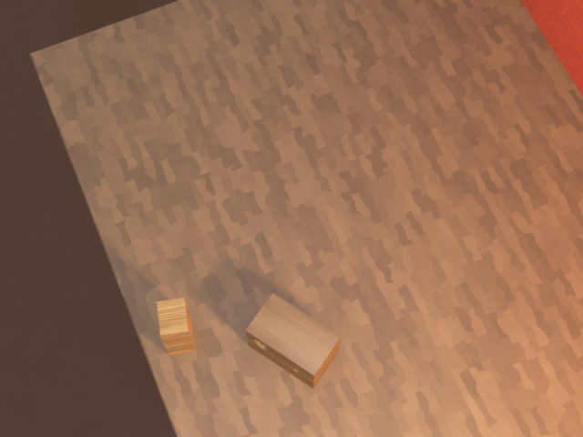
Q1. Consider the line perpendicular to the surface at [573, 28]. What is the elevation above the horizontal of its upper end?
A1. 0 degrees

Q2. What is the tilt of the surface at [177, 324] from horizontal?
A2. 0 degrees

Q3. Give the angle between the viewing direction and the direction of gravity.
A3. 23 degrees

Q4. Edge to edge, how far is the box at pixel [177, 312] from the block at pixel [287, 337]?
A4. 2.6 inches

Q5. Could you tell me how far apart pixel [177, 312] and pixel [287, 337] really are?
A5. 5.2 inches

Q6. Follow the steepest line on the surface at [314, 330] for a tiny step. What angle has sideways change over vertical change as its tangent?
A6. 90 degrees

